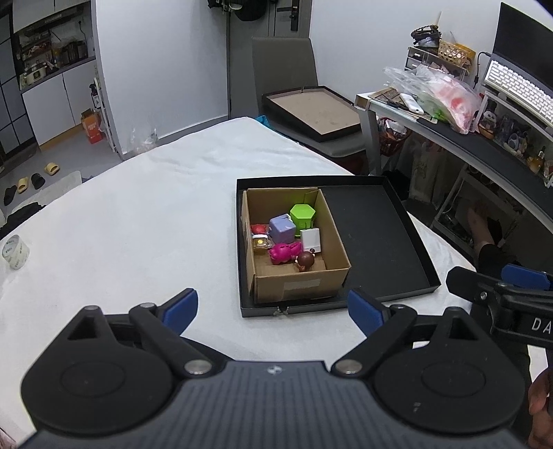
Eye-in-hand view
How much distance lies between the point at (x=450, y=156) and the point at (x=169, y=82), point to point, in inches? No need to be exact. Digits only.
67

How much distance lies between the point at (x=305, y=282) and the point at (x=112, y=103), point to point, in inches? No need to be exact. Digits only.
65

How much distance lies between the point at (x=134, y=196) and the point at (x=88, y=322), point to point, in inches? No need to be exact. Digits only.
26

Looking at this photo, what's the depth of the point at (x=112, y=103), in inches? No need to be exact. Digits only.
50

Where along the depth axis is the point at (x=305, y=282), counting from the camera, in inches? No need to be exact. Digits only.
16

